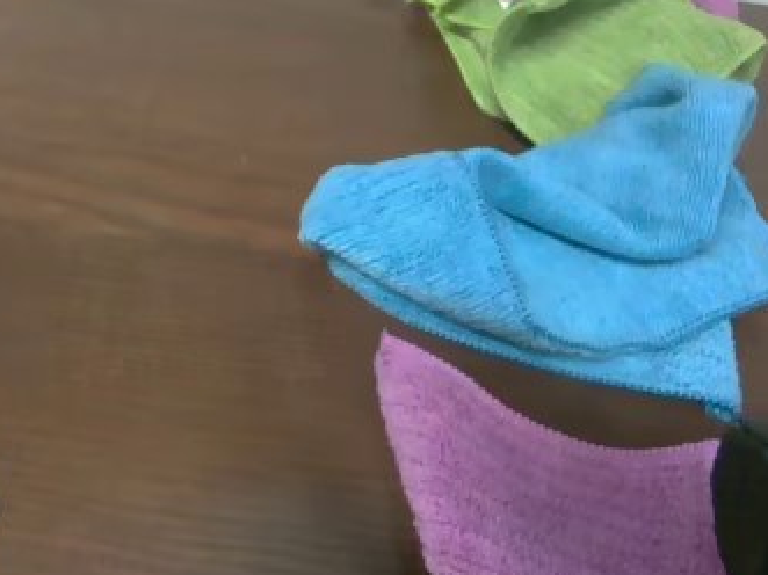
Q: How far am I from the cloth near (581, 253), measured at the fingertips? Reply in plain English.
A: The fingertips are 25.3 centimetres from the cloth near (581, 253).
